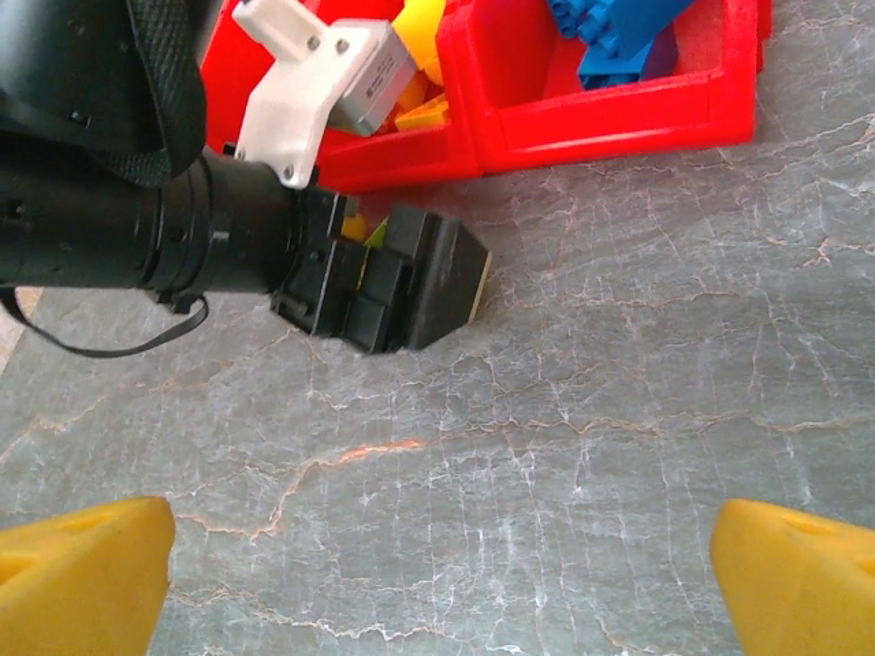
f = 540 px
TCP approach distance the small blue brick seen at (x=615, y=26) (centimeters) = 19.4
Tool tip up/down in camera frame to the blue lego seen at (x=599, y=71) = up
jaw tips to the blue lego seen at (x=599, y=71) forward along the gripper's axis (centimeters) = 20.4
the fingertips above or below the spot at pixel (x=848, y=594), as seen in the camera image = above
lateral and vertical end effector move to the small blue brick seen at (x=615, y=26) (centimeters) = 7.5 right / 8.8 up
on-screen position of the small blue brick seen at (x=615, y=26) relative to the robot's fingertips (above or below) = above
